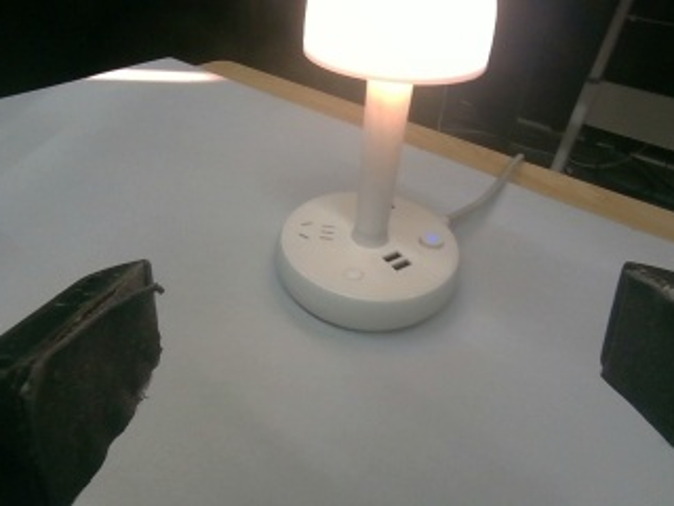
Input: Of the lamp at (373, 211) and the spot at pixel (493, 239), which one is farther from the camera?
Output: I'd go with the spot at pixel (493, 239).
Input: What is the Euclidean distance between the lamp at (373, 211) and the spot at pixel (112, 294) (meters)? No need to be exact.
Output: Looks like 0.21 m.
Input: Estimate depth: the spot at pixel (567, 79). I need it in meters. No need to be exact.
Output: Roughly 1.66 m.
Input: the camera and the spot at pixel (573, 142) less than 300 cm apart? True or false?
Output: true
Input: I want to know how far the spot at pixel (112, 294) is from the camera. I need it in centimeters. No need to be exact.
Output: Estimated at 7 cm.
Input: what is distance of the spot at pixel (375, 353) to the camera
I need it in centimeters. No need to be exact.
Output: Somewhere near 26 cm.
